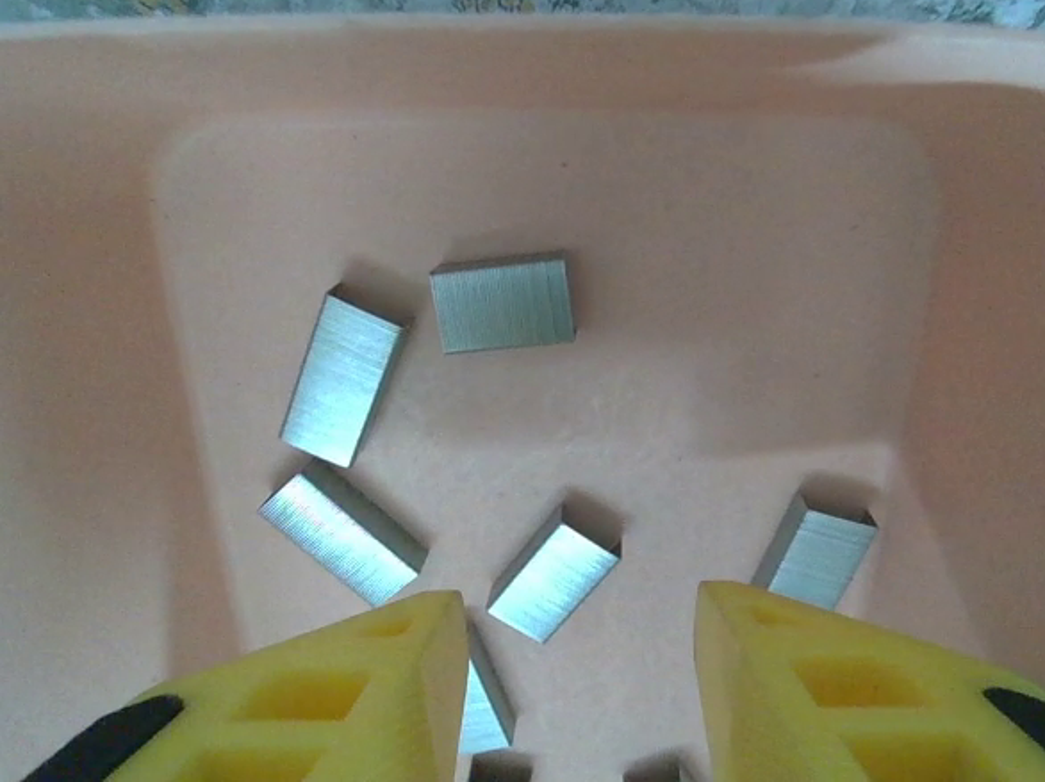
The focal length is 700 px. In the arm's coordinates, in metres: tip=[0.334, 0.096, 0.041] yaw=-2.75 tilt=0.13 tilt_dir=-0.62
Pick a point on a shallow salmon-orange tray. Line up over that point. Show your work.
Shallow salmon-orange tray: pixel (999, 284)
Going straight down, the gripper lands at: (588, 524)
Gap right in the image ≈ 0.052 m
Gap up in the image ≈ 0.044 m
Image right, in the arm's axes = (cos(yaw), sin(yaw)) = (cos(-2.75), sin(-2.75)) = (-0.924, -0.382)
Image up, in the arm's axes = (-sin(yaw), cos(yaw)) = (0.382, -0.924)
Move = gap right * image right + gap up * image up = 0.052 * (-0.924, -0.382) + 0.044 * (0.382, -0.924) = (-0.031, -0.061) m
Target = tip + move = (0.334, 0.096) + (-0.031, -0.061) = (0.303, 0.035) m
Length of the move = sqrt((-0.031)^2 + (-0.061)^2) = 0.068 m
Lined up before moving (within 0.02 m)? 0.068 >= 0.02, so no
